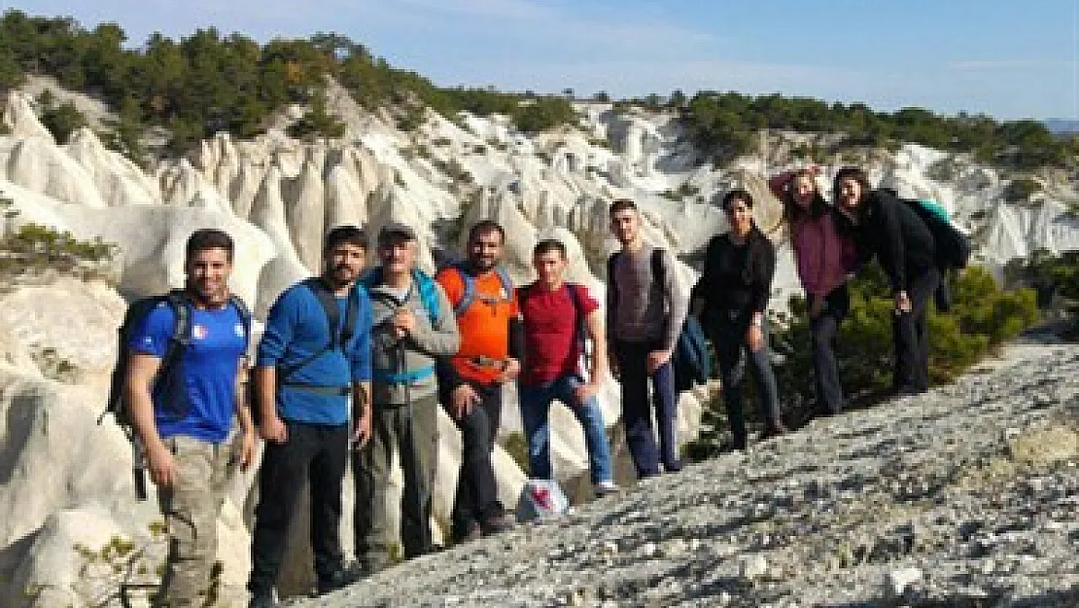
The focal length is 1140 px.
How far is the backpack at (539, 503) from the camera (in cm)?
784.8
